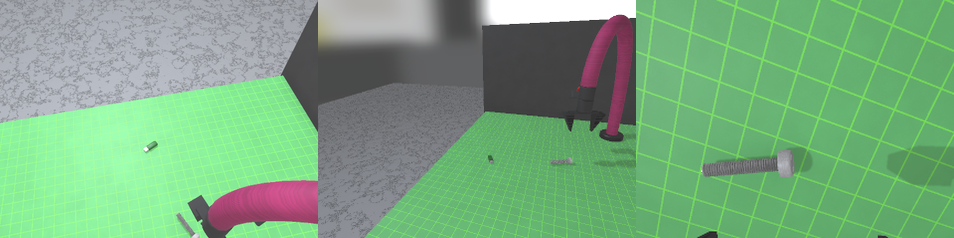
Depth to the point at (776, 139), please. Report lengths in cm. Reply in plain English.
In this image, the depth of the point at (776, 139) is roughly 22.6 cm.
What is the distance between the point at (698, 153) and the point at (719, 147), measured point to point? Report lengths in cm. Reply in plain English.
The 3D distance between the point at (698, 153) and the point at (719, 147) comes to 2.0 cm.
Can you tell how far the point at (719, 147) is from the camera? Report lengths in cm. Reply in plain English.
The image puts the point at (719, 147) at a depth of 23.4 cm.
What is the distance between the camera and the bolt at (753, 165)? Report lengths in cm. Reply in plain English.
The camera is separated from the bolt at (753, 165) by 21.5 cm.
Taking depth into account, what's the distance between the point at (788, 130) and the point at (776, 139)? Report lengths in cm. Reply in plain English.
From the point at (788, 130) to the point at (776, 139) it is 1.3 cm.
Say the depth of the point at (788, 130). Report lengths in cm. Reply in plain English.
From the lens, the point at (788, 130) is about 22.3 cm away.
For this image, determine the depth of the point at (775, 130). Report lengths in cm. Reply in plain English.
Seen from the camera, the point at (775, 130) lies at a depth of 22.5 cm.
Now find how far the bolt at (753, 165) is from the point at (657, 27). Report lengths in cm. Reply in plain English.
The distance of the point at (657, 27) from the bolt at (753, 165) is about 12.4 cm.
